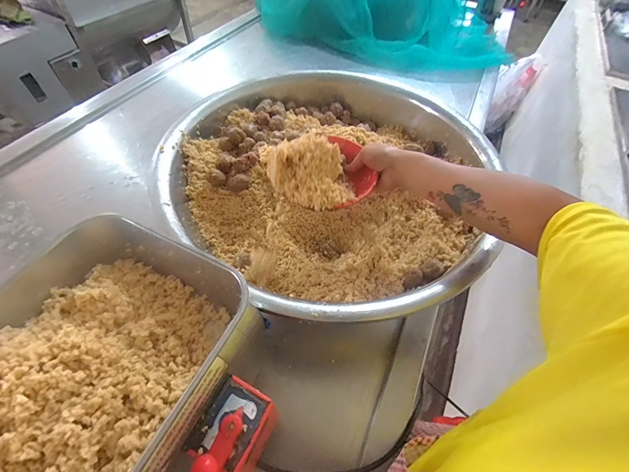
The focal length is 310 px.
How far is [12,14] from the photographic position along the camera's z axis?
147.7 cm

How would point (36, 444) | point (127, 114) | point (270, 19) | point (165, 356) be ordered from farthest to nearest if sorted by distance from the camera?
1. point (270, 19)
2. point (127, 114)
3. point (165, 356)
4. point (36, 444)

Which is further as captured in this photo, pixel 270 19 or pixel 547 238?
pixel 270 19

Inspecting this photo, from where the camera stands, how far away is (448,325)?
4.528 feet

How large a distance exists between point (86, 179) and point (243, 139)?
42.6cm

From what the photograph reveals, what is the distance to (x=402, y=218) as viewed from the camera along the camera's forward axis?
22.81 inches

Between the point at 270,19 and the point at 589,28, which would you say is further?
the point at 589,28

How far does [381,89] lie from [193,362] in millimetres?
694

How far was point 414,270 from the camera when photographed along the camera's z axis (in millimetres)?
491

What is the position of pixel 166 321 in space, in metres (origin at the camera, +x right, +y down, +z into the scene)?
(-0.146, 0.084, 0.308)

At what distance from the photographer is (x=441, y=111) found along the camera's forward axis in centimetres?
66.4

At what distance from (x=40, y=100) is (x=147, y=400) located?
80.53 inches

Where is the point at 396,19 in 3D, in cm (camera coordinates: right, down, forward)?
(34.4, -90.9, 131.5)

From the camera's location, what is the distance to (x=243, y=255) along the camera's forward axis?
56.7 cm

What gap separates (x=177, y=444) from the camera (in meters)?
0.300

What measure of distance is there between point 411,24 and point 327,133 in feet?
3.186

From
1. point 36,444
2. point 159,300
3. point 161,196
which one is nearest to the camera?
point 36,444

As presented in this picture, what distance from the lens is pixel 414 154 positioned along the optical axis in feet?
1.486

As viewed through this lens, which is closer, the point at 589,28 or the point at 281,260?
the point at 281,260

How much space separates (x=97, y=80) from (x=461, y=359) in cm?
233.5

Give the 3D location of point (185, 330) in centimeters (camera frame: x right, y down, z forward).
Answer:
(-12.8, 9.4, 31.1)

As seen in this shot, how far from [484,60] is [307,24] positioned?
67.2 centimetres

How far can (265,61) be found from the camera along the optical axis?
1232mm
